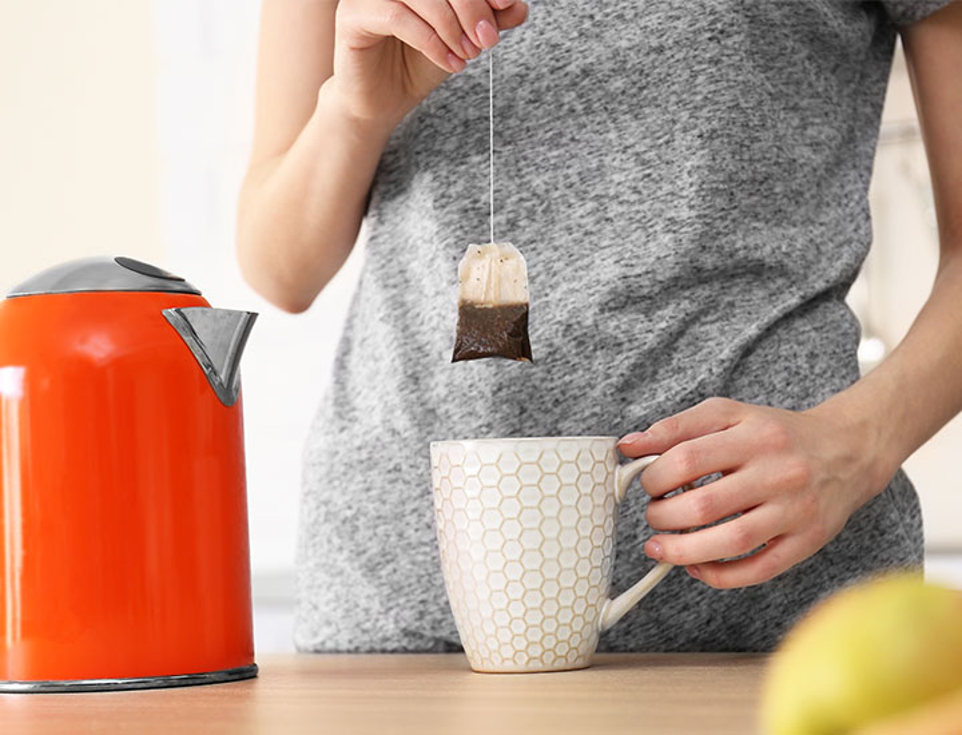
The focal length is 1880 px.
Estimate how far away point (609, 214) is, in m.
1.12
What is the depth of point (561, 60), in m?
1.13
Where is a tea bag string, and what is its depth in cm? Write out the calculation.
Position in the image: (491, 139)
Edges: (491, 48), (491, 241)
Size in pixels = 241 - 48 = 193 px
Actual size ≈ 10.6 cm
Distance = focal length * actual size / size in pixels = 1880 * 10.6 / 193 = 103.3 cm
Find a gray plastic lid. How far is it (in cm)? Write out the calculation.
Position in the image: (102, 278)
Edges: (7, 294), (197, 289)
Size in pixels = sqrt((197 - 7)^2 + (294 - 289)^2) = 190 px
Actual size ≈ 9.6 cm
Distance = focal length * actual size / size in pixels = 1880 * 9.6 / 190 = 95.0 cm
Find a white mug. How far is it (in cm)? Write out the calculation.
Position in the image: (532, 547)
Edges: (524, 440), (540, 670)
Size in pixels = sqrt((540 - 524)^2 + (670 - 440)^2) = 231 px
Actual size ≈ 11.6 cm
Distance = focal length * actual size / size in pixels = 1880 * 11.6 / 231 = 94.4 cm
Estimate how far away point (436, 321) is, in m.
1.15
